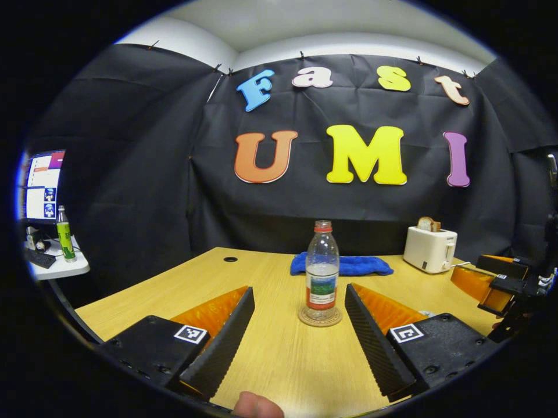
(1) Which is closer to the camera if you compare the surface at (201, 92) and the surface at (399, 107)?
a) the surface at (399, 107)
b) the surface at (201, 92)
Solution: a
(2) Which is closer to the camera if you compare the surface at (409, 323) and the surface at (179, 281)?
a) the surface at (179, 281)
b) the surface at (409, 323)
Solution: b
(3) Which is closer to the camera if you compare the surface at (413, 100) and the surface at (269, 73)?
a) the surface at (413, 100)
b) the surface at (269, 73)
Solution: a
